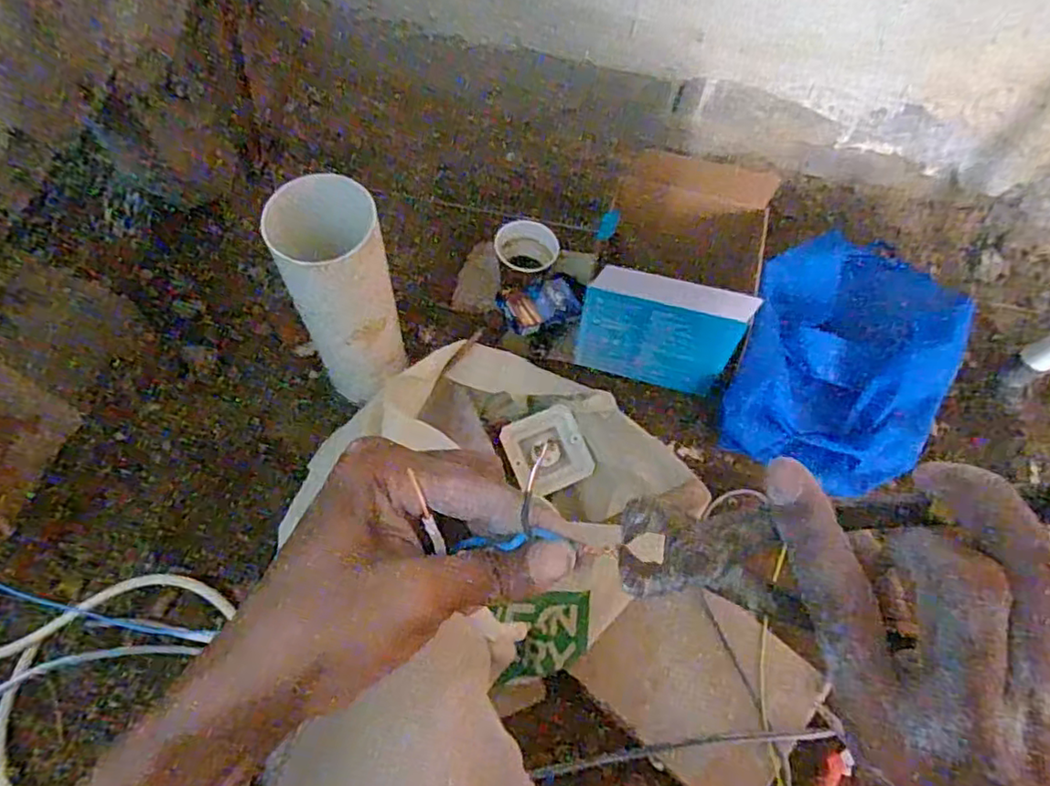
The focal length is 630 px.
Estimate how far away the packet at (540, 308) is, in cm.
74.5
